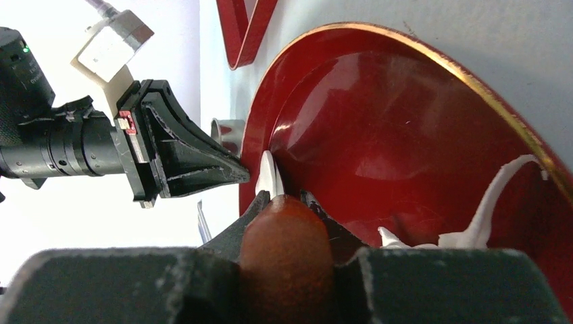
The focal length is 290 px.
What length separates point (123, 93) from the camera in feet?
0.74

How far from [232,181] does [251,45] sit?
0.14 m

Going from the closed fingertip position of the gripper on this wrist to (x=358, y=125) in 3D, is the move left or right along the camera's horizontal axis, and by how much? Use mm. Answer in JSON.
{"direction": "right", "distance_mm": 40}

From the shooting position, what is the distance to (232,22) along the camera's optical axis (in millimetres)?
351

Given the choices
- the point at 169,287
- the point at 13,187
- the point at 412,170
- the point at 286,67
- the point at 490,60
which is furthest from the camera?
the point at 13,187

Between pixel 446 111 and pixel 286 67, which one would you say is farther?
pixel 286 67

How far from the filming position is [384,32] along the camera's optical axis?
0.11 m

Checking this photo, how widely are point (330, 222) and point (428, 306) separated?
7.1 cm

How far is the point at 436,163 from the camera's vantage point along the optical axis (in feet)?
0.39

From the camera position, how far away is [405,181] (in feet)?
0.45

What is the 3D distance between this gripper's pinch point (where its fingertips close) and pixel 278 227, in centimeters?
8.6

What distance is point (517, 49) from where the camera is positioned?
94 mm

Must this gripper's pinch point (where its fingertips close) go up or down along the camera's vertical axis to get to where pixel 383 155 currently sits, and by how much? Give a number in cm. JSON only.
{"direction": "up", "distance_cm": 2.1}

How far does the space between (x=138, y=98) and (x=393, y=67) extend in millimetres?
191

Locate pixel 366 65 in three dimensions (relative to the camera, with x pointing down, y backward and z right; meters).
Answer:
(-0.052, -0.154, 0.041)

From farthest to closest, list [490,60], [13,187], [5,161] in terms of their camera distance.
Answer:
[13,187] > [5,161] > [490,60]

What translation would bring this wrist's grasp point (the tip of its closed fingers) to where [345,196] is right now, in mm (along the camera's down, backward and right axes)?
(3, -30, 35)

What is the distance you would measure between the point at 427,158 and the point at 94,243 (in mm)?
857

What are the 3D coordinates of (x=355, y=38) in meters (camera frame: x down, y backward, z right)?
(-0.062, -0.143, 0.033)

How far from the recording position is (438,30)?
4.67 inches

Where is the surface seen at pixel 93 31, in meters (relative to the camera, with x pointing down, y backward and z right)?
(-0.085, -0.185, -0.126)

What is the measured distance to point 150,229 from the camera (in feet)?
2.61

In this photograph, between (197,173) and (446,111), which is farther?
(197,173)

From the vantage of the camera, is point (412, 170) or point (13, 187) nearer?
point (412, 170)

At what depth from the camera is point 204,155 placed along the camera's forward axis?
0.872 ft

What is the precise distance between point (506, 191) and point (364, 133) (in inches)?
2.98
